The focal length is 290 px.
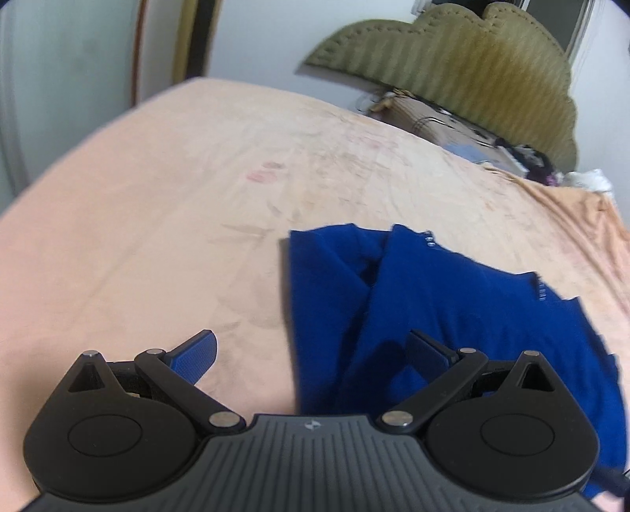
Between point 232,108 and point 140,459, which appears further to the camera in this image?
point 232,108

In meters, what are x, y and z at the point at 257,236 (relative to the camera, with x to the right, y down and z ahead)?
(-0.042, -0.019, 0.225)

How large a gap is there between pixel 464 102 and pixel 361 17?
0.663m

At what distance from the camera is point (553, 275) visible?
35.6cm

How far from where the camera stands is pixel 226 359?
0.154 metres

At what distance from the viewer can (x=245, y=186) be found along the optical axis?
10.41 inches

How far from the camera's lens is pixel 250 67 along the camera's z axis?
1037 mm

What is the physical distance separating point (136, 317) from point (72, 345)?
0.152 feet

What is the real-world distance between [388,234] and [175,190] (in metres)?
0.196

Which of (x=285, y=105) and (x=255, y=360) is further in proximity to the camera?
(x=285, y=105)

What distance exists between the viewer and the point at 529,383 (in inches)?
2.89

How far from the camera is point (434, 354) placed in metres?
0.104

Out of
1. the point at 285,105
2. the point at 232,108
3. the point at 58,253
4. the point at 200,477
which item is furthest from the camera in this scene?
the point at 285,105

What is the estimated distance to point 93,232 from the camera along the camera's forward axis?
17.6 cm

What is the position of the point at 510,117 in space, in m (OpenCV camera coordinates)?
(1.106, -0.809, 1.233)

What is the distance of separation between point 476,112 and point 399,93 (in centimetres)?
49.4

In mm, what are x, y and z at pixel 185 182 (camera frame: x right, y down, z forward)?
(-115, -72, 244)

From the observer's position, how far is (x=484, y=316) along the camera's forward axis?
0.234m

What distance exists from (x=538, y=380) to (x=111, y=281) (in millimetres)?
223

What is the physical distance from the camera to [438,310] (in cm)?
21.4

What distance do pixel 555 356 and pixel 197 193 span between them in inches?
15.59

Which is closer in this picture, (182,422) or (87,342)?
(182,422)

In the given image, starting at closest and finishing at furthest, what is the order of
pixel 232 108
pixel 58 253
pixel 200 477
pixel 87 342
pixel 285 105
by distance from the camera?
pixel 200 477
pixel 87 342
pixel 58 253
pixel 232 108
pixel 285 105
